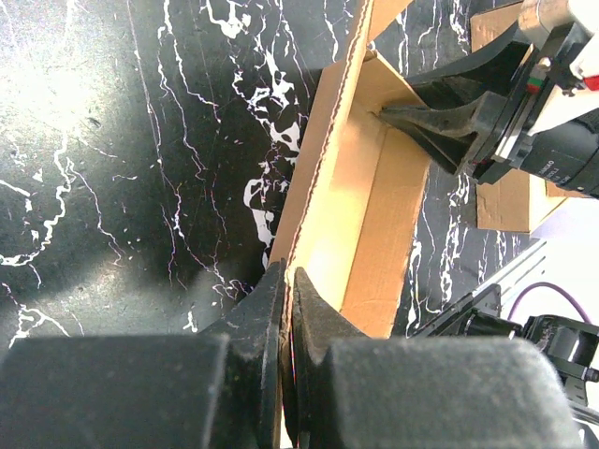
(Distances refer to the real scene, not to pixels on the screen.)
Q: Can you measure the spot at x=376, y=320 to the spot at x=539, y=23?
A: 8.8 in
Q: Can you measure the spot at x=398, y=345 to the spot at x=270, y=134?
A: 9.6 in
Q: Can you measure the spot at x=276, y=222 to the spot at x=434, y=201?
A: 8.8 in
